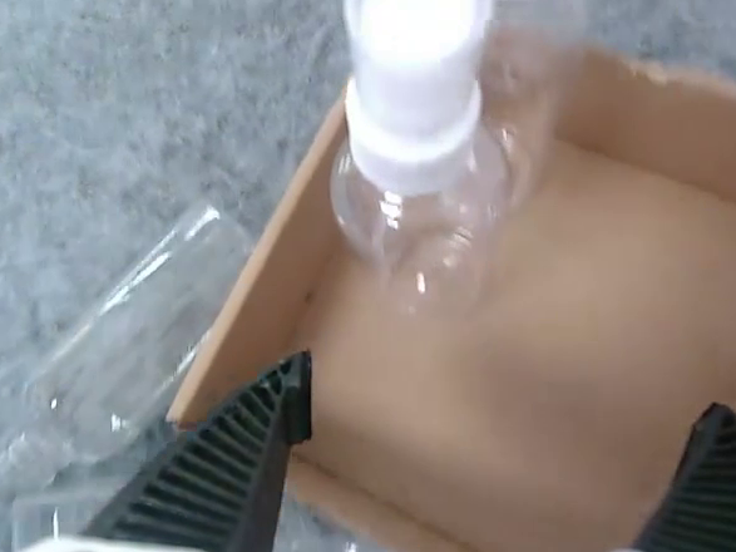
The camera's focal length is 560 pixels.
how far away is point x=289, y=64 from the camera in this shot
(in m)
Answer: It's about 0.259m away.
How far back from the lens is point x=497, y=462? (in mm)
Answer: Its depth is about 191mm.
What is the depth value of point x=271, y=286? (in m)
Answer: Roughly 0.177m.
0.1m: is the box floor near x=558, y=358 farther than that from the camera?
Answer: Yes.
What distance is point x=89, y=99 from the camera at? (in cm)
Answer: Its depth is about 26.7cm.
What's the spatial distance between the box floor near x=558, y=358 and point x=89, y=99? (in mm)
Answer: Straight line: 237mm.
